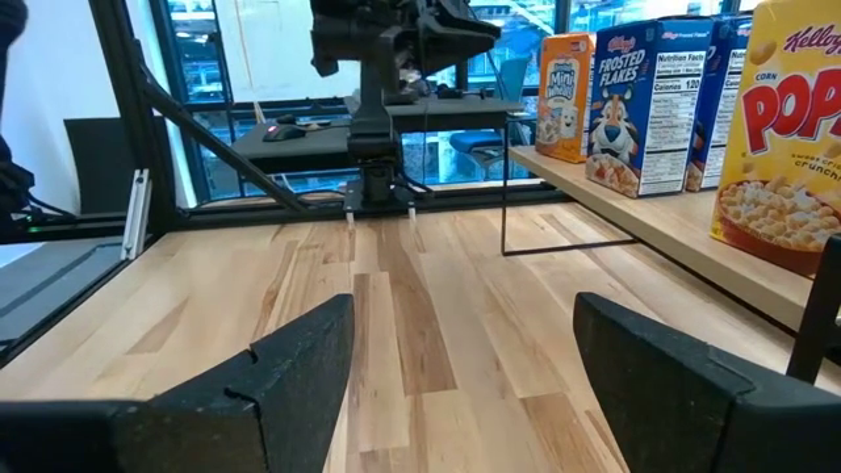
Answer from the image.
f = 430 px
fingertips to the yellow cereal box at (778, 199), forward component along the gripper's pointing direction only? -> 10.0 cm
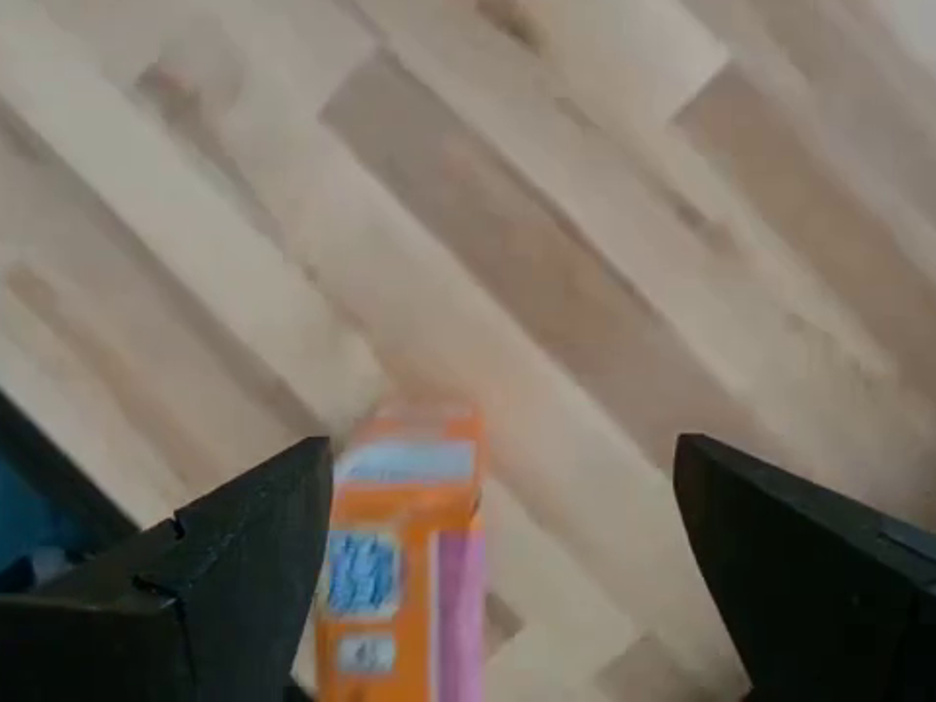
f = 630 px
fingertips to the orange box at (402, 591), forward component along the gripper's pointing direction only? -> 2.3 cm
